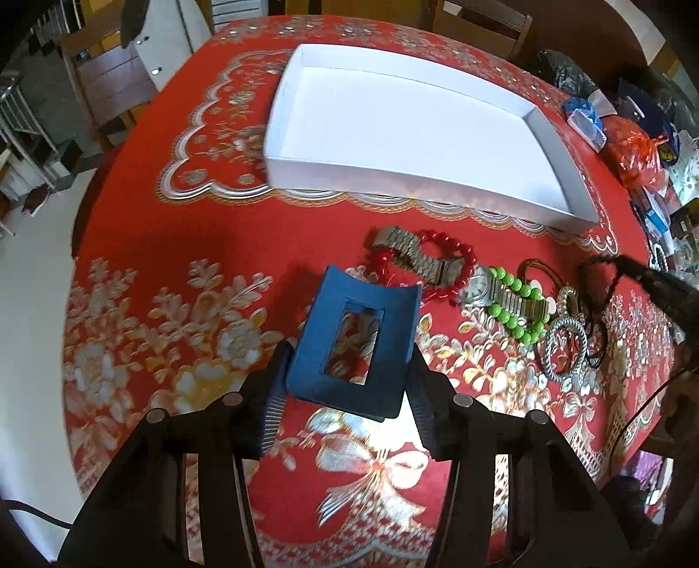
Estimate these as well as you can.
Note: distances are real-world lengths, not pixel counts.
Straight-line distance, pixel (556,178) to pixel (518,403): 28.0 cm.
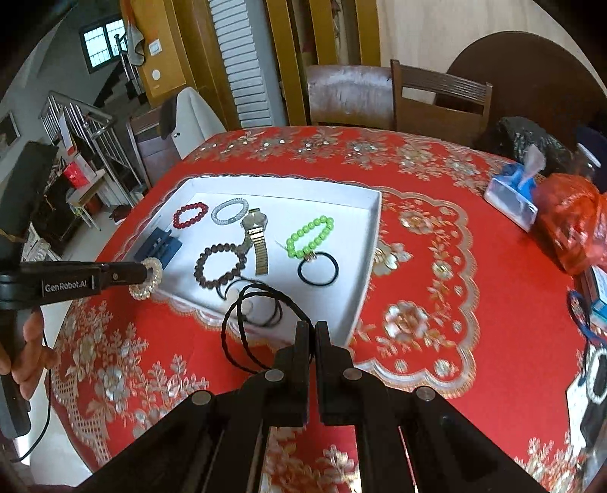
Straight-line distance, pixel (297,175) to pixel (286,394): 37.2 cm.
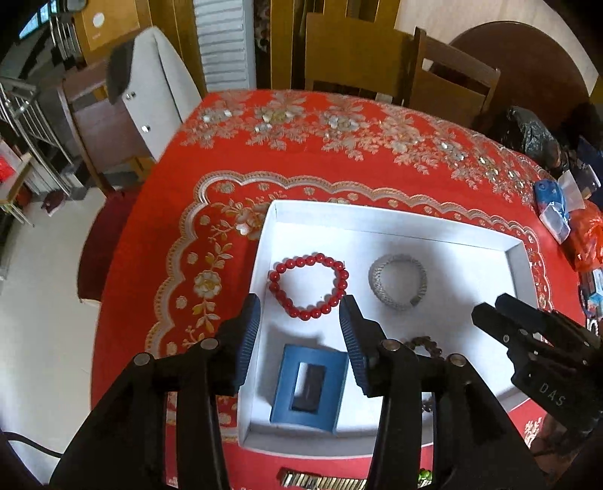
Straight-line distance, pixel (155,203) to pixel (195,80): 79.0 cm.
